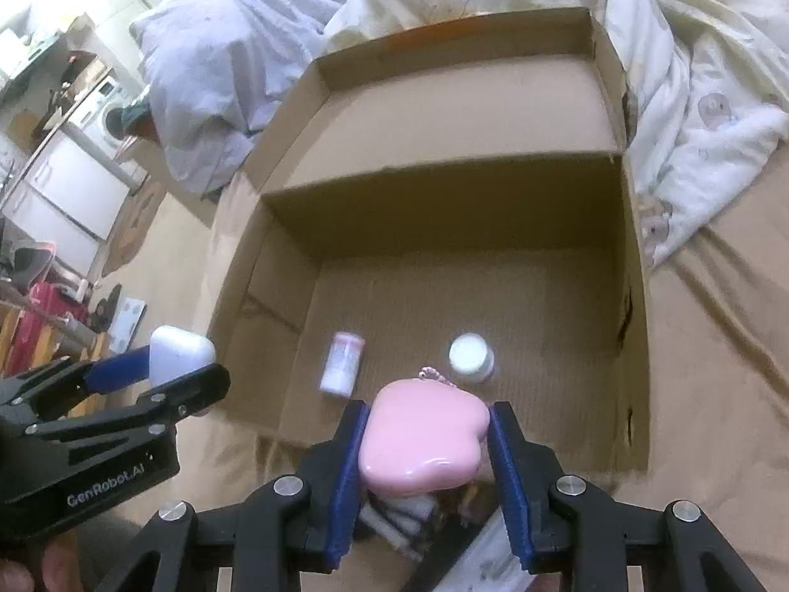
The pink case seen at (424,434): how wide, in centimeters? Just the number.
3.1
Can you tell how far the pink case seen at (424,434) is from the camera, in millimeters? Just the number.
98
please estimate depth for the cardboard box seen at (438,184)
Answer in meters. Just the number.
0.253
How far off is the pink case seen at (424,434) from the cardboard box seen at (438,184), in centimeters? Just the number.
19.5
